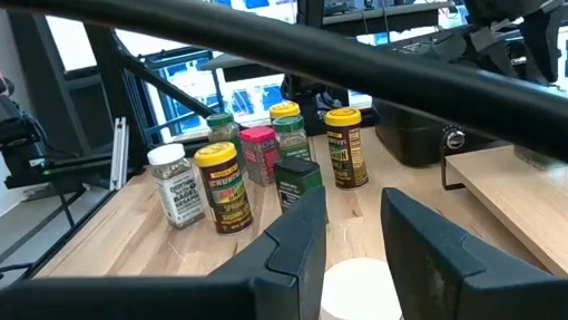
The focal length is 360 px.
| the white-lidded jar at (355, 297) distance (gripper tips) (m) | 0.09 |
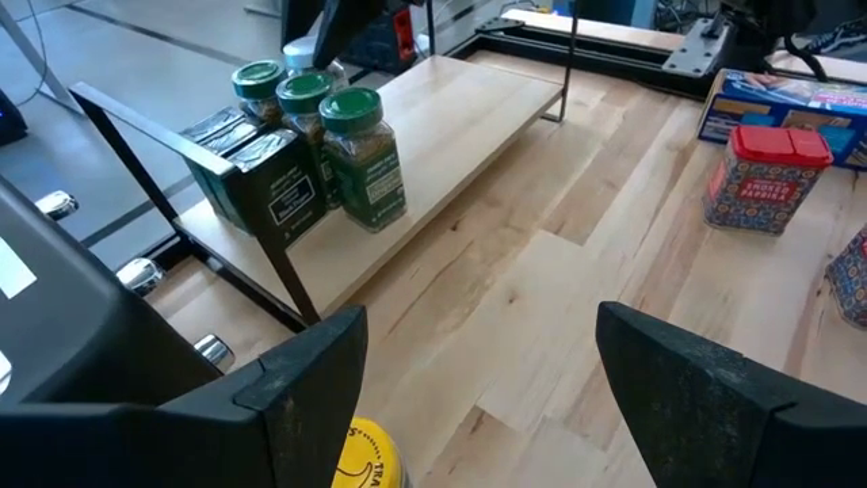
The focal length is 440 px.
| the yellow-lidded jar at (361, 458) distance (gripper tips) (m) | 0.12 |
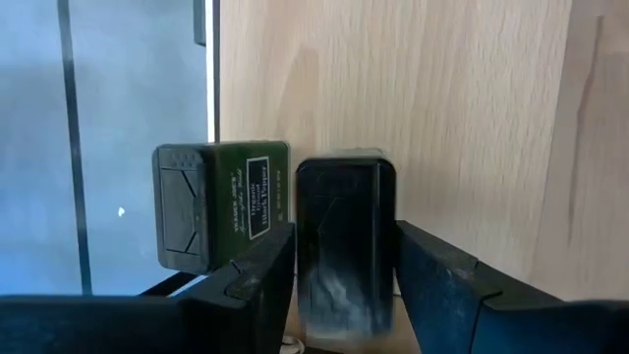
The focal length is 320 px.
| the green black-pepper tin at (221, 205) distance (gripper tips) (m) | 0.06 |
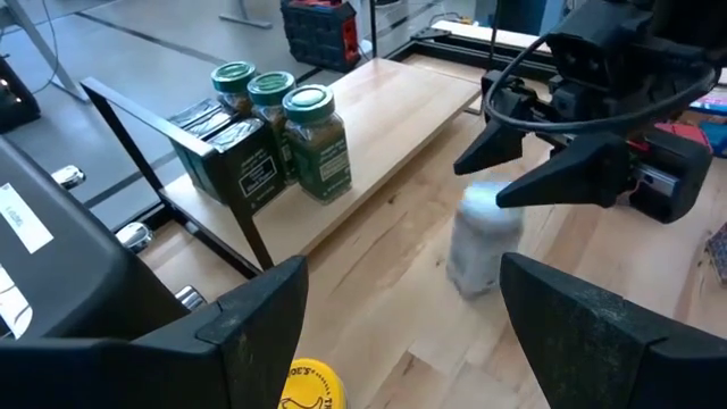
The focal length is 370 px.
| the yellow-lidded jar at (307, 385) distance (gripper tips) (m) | 0.12 |
